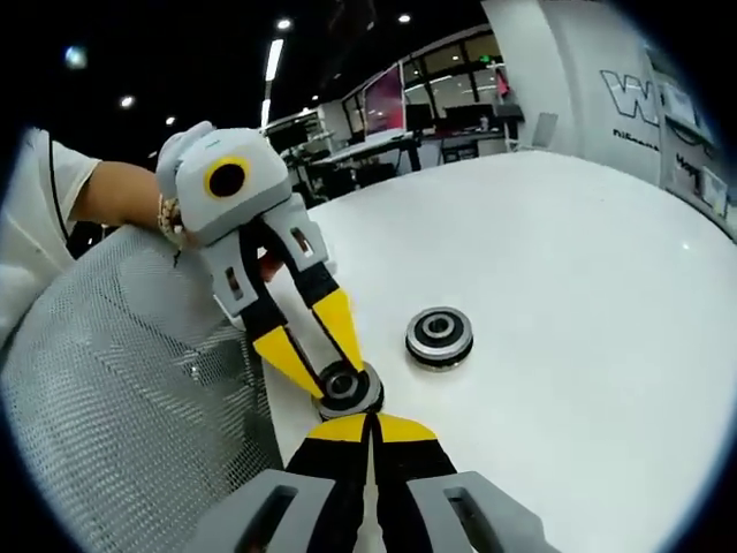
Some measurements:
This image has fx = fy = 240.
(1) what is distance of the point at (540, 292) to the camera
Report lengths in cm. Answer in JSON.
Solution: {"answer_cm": 17.1}
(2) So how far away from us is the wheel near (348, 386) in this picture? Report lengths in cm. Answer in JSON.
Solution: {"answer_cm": 13.3}
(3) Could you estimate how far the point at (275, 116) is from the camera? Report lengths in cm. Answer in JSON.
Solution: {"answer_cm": 407.9}
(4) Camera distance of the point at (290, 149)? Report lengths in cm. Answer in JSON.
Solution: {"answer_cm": 314.5}
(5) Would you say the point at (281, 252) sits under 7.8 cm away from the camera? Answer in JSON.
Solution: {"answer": false}
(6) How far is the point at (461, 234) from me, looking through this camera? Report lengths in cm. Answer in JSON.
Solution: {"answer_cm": 27.9}
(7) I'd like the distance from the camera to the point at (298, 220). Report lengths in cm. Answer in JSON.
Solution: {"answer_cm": 15.1}
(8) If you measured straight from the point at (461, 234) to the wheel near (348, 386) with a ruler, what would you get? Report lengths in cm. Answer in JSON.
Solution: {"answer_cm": 22.9}
